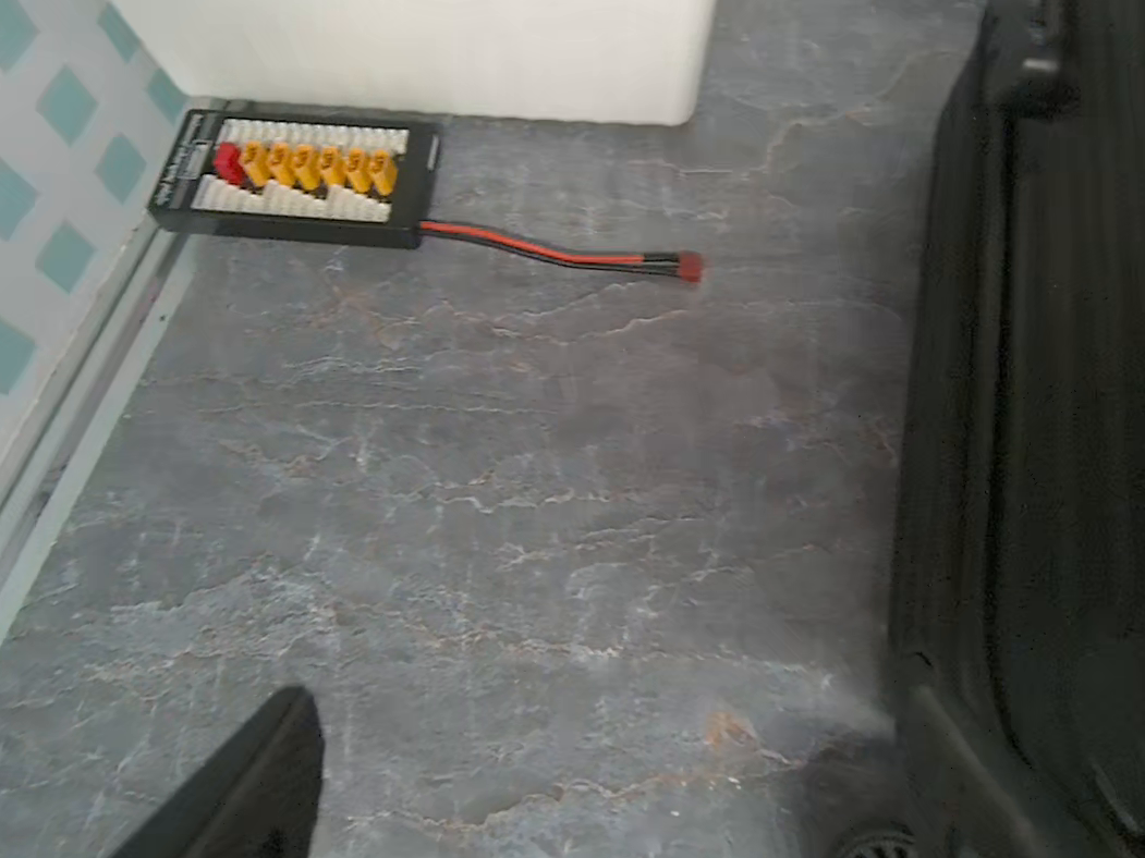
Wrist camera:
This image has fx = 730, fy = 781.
depth at the black connector board - 39 centimetres
true length of the black connector board - 15 centimetres
